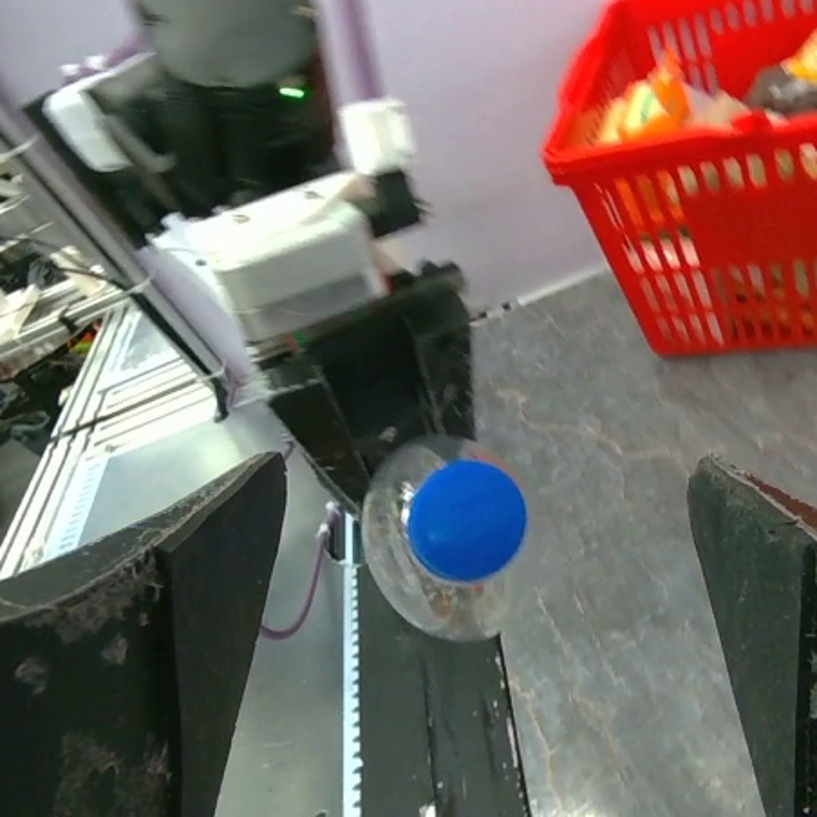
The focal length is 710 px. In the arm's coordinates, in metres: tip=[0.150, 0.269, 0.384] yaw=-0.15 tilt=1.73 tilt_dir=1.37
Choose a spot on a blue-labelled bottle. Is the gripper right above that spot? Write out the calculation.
Blue-labelled bottle: pixel (445, 510)
Going straight down, the gripper lands: below the picture
Gap right in the picture ≈ -0.019 m
Gap up in the picture ≈ 0.013 m
Picture right, in the arm's axes = (cos(yaw), sin(yaw)) = (cos(-0.15), sin(-0.15)) = (0.989, -0.149)
Picture up, in the arm's axes = (-sin(yaw), cos(yaw)) = (0.149, 0.989)
Move = gap right · picture right + gap up · picture up = -0.019 · (0.989, -0.149) + 0.013 · (0.149, 0.989) = (-0.017, 0.016) m
Target = tip + move = (0.150, 0.269) + (-0.017, 0.016) = (0.133, 0.285) m
Length of the move = √((-0.017)² + 0.016²) = 0.023 m
Lined up (within 0.02 m)? 0.023 ≥ 0.02, so no
